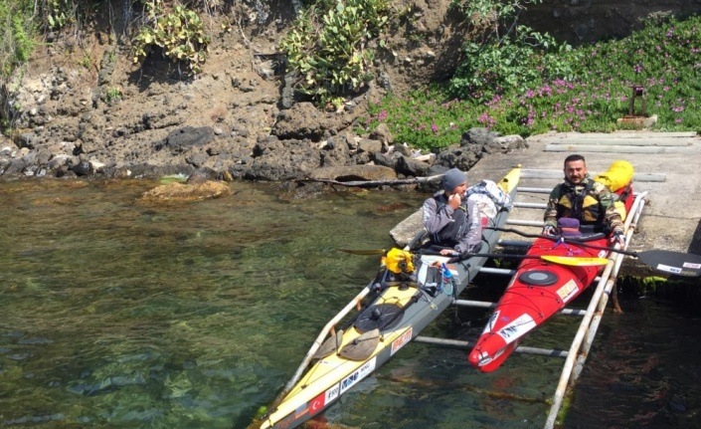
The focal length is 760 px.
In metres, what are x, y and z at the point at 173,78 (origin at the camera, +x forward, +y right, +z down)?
(19.52, -4.53, -3.49)

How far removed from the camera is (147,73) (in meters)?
19.8

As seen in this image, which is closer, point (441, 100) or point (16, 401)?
point (16, 401)

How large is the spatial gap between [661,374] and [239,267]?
563 centimetres

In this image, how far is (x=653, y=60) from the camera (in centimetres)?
1589

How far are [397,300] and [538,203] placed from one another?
3.60 meters

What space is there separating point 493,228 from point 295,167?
7.74 meters

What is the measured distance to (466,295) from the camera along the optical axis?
9461 mm

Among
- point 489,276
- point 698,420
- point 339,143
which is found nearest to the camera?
point 698,420

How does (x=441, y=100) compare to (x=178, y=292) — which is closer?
(x=178, y=292)

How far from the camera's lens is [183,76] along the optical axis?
19438 millimetres

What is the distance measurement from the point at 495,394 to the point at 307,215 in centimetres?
677

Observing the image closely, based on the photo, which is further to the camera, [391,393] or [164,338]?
[164,338]

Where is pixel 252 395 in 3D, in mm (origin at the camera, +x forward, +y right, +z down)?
(6945, -897, 1649)

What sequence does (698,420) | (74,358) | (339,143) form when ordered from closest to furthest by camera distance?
1. (698,420)
2. (74,358)
3. (339,143)

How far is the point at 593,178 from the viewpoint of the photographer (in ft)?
31.1

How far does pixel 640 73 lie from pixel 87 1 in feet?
47.1

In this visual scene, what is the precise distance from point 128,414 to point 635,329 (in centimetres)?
523

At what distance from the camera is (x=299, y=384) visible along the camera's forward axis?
6.18 m

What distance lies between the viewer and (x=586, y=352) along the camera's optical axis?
21.7 feet

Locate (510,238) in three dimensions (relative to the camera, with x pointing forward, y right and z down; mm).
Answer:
(9352, 1964, 293)

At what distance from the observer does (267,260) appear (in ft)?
35.4

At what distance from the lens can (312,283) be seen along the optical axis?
388 inches
